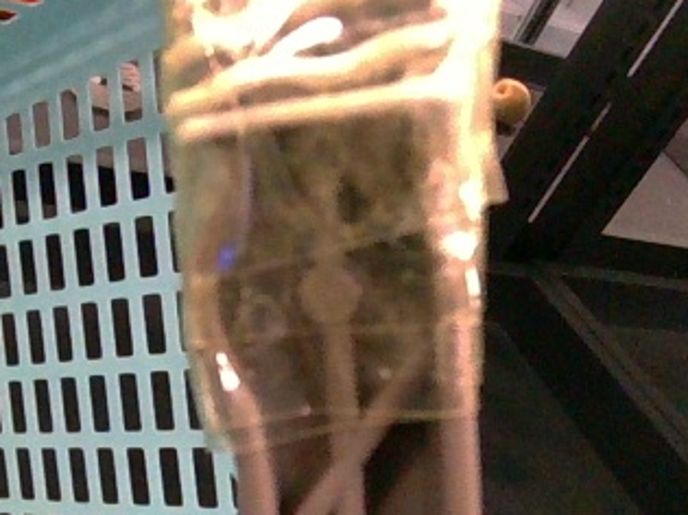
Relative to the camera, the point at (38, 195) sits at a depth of 12.0 inches.
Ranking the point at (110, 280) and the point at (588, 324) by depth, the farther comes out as the point at (588, 324).
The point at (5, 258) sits 13.1 inches from the camera.
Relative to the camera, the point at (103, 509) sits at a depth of 11.9 inches.
